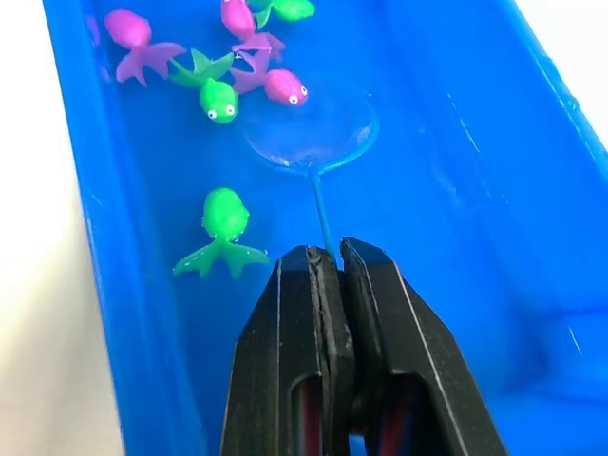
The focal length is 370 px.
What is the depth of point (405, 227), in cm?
18.4
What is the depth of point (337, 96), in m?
0.195
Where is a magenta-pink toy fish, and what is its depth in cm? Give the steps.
Position in the image: (129, 30)
Endpoints: (109, 32), (167, 77)
Size in the image = sqrt((167 - 109)^2 + (77 - 32)^2) = 73 px
Physical size: about 3.4 cm
Distance = focal length * physical size / size in the image = 370 * 3.4 / 73 = 17.2 cm
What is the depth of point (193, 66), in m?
0.182
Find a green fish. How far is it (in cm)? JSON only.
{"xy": [226, 216], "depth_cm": 14.9}
